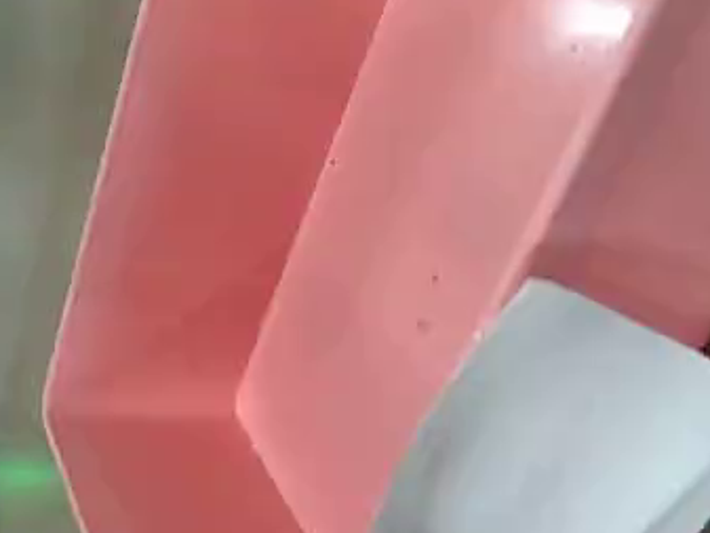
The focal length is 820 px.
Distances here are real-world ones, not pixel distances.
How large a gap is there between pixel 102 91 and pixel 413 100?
416mm

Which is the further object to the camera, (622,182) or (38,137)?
(38,137)

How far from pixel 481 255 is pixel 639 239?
133 millimetres

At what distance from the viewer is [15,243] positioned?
887 millimetres

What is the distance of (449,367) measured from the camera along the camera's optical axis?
0.316 meters

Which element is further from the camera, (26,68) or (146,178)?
(26,68)

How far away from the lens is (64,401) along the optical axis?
408 millimetres

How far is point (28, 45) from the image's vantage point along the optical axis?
902mm

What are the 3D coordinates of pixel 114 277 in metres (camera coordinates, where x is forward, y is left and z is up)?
(0.392, 0.111, -0.006)

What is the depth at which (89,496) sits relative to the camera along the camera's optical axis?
365 mm

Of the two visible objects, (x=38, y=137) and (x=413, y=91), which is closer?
(x=413, y=91)

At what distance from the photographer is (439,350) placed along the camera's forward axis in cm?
32.3

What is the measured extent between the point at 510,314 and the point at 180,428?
30.0 cm

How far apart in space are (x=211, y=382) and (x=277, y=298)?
6.0cm

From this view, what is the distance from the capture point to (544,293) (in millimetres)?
165

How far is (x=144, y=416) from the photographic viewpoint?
1.400ft

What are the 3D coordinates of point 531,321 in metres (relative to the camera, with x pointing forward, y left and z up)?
(0.166, -0.037, -0.011)
